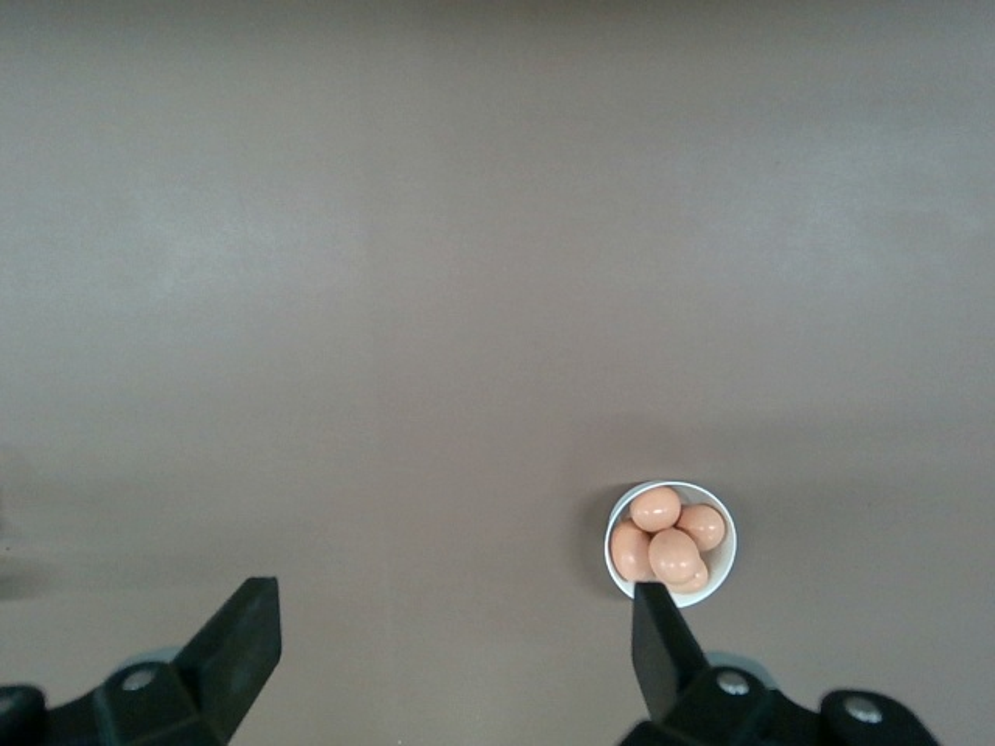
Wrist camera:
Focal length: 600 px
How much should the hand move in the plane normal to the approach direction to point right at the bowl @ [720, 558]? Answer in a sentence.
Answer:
To line the gripper up with the bowl @ [720, 558] in its own frame, it should move 0.213 metres to the right and 0.149 metres down.
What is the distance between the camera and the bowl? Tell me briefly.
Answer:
0.542 metres or so.
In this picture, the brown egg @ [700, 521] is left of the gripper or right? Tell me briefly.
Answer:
Confirmed: right.
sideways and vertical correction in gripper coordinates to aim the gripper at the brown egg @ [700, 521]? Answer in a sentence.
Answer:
Go 0.191 metres to the right and 0.113 metres down.
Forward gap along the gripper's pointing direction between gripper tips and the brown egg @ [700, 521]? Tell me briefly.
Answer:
Roughly 0.358 metres ahead of the tips.
